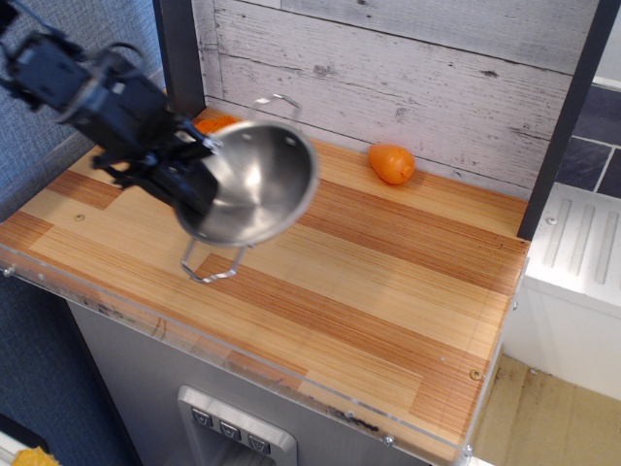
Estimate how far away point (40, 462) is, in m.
0.25
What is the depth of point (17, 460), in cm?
25.5
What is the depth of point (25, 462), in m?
0.26
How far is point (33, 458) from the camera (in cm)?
25.6
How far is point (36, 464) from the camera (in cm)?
25.4
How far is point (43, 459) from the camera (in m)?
0.26
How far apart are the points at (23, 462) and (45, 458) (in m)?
0.009
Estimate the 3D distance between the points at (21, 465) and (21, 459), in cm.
0.3
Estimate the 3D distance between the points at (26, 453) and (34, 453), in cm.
0.3
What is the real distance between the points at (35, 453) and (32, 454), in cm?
0.1
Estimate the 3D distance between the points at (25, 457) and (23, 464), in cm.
0.3
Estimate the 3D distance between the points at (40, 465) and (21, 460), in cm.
0.9
